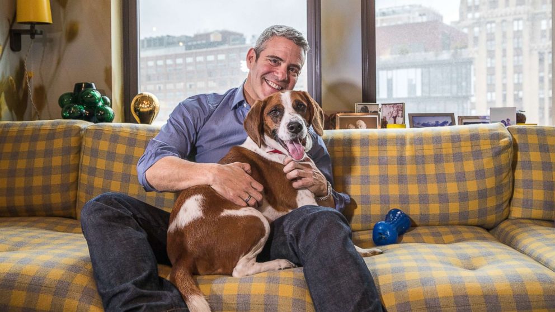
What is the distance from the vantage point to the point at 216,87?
11.8ft

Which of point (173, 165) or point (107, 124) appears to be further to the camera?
point (107, 124)

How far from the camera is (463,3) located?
336 cm

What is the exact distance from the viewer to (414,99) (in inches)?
134

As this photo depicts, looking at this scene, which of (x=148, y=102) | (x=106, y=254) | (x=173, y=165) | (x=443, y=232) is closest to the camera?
(x=106, y=254)

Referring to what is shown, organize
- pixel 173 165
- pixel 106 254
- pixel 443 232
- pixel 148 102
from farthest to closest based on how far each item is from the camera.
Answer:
pixel 148 102 → pixel 443 232 → pixel 173 165 → pixel 106 254

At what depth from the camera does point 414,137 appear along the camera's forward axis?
248 centimetres

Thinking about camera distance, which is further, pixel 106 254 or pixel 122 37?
pixel 122 37

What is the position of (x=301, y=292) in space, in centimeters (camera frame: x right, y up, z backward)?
(8, -42, -160)

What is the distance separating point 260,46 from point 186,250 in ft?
3.03

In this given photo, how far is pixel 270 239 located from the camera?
1.82 meters

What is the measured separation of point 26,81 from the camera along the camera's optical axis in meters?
3.50

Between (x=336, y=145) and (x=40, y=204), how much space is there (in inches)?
58.0

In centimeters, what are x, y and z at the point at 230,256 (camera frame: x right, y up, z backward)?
(-15, -32, -167)

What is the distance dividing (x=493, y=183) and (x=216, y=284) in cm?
142

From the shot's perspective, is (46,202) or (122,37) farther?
(122,37)

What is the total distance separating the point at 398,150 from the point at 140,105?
5.23ft

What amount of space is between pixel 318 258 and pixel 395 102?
2.07m

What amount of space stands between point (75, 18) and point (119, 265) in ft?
8.06

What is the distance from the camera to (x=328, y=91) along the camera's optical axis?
3.36 metres

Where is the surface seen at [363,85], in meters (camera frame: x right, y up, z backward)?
(0.56, 0.46, -3.38)

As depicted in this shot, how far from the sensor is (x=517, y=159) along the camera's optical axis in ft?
8.11

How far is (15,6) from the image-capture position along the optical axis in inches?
133
